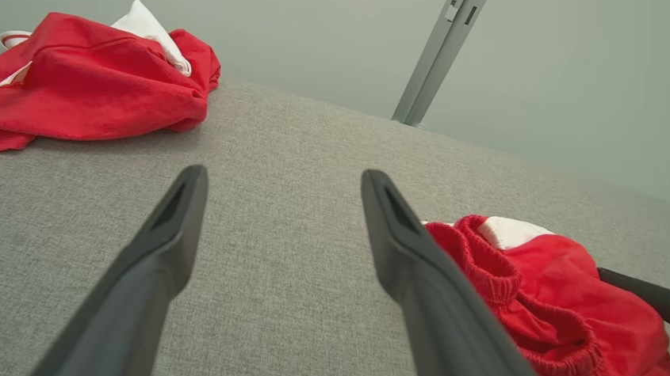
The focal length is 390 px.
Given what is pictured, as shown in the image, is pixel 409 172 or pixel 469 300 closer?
pixel 469 300

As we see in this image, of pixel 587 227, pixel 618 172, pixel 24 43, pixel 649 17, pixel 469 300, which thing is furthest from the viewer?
pixel 618 172

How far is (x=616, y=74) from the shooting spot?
0.78 metres

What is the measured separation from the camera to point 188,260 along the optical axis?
8.7cm

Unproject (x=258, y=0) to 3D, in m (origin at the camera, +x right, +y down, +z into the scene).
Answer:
(-0.129, -0.322, 0.628)

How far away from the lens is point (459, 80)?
30.39 inches

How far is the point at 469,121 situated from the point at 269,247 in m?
0.67

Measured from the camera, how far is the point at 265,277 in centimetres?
23.8

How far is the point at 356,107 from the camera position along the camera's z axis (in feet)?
2.62

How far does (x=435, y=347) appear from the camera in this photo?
73 mm

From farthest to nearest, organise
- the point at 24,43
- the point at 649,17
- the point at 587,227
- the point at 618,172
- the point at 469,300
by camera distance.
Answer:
1. the point at 618,172
2. the point at 649,17
3. the point at 587,227
4. the point at 24,43
5. the point at 469,300

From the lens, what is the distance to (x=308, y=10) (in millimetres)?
655

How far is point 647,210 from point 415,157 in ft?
1.08

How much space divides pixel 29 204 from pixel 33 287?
61mm

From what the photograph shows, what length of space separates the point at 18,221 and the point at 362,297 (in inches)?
8.46

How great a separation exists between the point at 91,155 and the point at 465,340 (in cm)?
27.6

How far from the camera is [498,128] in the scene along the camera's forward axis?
83.7 cm

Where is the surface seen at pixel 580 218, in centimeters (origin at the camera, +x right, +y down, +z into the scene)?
(25.1, 3.0, 44.0)

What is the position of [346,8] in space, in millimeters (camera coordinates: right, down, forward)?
(20, -315, 666)

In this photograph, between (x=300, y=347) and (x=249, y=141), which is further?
(x=249, y=141)

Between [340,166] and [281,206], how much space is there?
88 millimetres

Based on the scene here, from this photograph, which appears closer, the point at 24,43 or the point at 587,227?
the point at 24,43

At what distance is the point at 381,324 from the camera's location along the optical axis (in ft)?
0.81
